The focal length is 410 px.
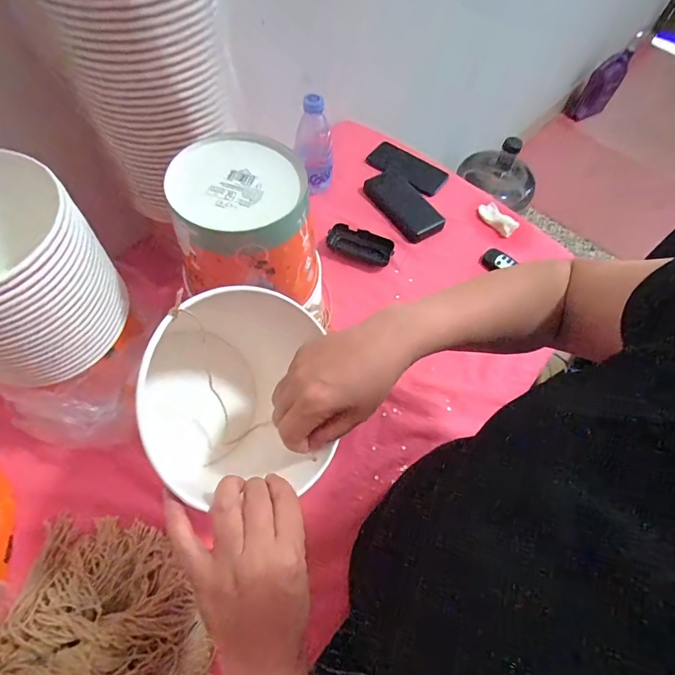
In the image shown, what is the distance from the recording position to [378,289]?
0.658 metres

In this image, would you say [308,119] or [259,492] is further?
[308,119]

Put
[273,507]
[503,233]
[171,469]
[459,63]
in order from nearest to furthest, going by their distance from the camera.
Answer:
[273,507] → [171,469] → [503,233] → [459,63]

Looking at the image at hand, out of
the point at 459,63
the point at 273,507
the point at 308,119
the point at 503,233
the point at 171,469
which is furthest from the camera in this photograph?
the point at 459,63

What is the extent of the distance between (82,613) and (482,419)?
1.622 feet

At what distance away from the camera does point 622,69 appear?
1937 mm

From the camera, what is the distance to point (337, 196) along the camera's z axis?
2.448ft

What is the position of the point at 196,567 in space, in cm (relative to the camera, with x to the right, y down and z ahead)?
(-8.8, 14.3, 25.6)

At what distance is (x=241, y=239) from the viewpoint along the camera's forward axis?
0.362m

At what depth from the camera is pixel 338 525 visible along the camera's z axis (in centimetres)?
48.9

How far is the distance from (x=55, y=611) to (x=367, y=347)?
38.9 cm

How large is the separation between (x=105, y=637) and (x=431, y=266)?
24.55 inches

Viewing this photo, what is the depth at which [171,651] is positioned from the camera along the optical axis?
393 millimetres

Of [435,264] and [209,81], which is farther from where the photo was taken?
[435,264]

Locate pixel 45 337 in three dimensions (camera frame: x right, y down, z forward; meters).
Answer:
(-0.289, 0.000, 0.406)

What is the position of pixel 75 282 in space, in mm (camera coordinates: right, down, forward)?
(-261, -55, 408)

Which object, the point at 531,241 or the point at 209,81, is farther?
the point at 531,241

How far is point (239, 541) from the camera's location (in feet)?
0.852

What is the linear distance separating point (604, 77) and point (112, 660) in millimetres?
2675

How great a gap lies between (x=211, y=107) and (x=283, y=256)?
184 millimetres

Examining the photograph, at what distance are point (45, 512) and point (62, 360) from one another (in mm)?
193

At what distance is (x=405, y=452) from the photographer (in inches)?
21.17

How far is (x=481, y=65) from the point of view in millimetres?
844
